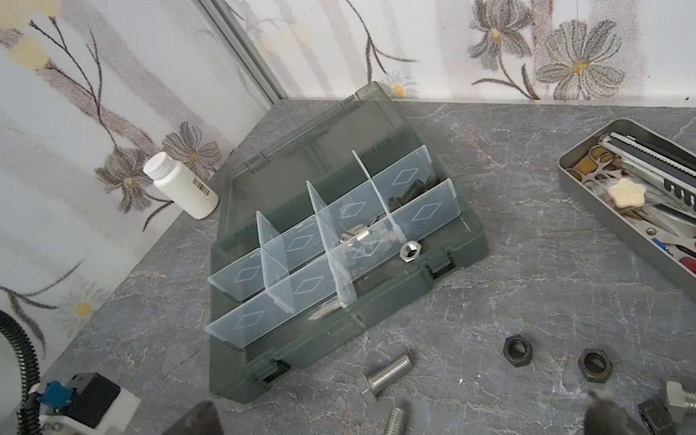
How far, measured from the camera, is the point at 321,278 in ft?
1.348

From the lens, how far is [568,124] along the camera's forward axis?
0.410 meters

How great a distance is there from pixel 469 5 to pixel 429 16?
0.061 m

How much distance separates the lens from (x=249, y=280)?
1.571 feet

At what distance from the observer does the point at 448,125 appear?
51.0cm

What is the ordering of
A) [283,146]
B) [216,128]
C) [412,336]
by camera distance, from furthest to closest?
1. [216,128]
2. [283,146]
3. [412,336]

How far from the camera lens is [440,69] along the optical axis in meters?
0.551

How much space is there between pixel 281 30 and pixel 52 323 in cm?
57.1

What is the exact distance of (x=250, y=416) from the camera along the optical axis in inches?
15.68

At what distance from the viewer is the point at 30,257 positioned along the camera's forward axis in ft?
2.037

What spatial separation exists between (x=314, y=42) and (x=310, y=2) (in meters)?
0.072

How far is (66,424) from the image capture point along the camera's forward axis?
30.4 centimetres

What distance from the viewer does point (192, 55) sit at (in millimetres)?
721

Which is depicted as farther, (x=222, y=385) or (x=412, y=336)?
(x=222, y=385)

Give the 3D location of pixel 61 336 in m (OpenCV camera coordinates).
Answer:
(-0.437, 0.172, 0.663)

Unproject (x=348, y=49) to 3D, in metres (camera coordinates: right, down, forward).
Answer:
(0.005, -0.265, 0.632)

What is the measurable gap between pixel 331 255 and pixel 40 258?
49.1cm

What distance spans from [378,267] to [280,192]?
0.761 feet

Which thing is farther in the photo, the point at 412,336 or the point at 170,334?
the point at 170,334

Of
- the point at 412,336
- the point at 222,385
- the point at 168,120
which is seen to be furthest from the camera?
the point at 168,120

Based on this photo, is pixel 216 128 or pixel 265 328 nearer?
pixel 265 328

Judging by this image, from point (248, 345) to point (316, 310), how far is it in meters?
0.088

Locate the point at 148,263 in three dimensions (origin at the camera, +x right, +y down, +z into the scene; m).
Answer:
(-0.312, 0.067, 0.660)
